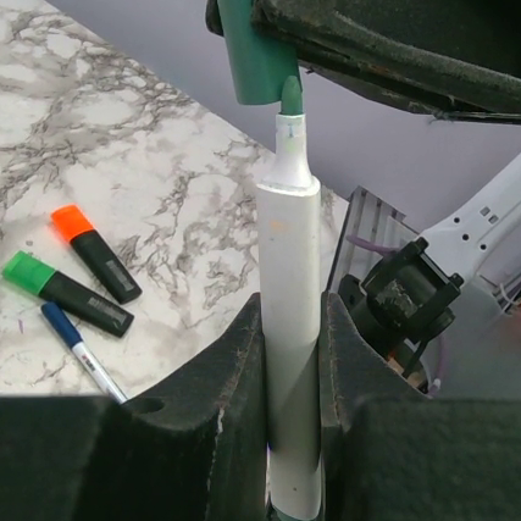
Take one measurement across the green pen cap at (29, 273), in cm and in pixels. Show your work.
Actual size ≈ 3.3 cm
Endpoints: (8, 261), (45, 283)
Size in the image = √((45 − 8)² + (283 − 261)²) = 43 px
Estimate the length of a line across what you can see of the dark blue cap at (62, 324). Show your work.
Actual size ≈ 4.1 cm
Endpoints: (45, 302), (76, 343)
Size in the image = √((76 − 45)² + (343 − 302)²) = 51 px
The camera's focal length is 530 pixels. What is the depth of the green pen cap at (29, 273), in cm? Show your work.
Depth = focal length × actual size / size in the image = 530 × 3.3 / 43 = 40.7 cm
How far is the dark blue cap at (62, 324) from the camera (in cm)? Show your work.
Depth = focal length × actual size / size in the image = 530 × 4.1 / 51 = 42.6 cm
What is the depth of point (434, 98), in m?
0.137
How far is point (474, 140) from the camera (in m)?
0.756
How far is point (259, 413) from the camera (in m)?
0.102
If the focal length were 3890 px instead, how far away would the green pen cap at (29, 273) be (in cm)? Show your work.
Depth = focal length × actual size / size in the image = 3890 × 3.3 / 43 = 298.5 cm
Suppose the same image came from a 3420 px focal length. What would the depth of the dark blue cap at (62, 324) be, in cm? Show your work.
Depth = focal length × actual size / size in the image = 3420 × 4.1 / 51 = 274.9 cm
